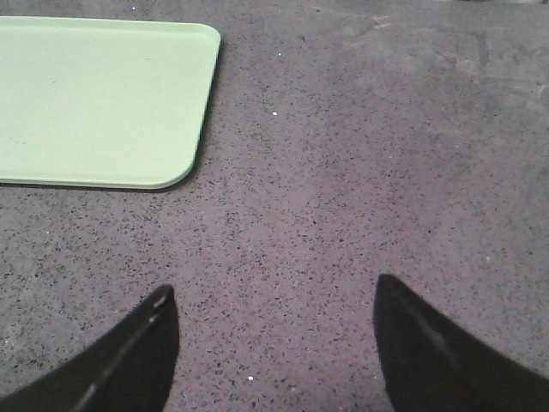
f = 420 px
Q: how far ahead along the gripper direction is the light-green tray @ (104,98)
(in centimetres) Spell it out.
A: Thirty-five centimetres.
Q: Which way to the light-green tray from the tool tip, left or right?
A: Left.
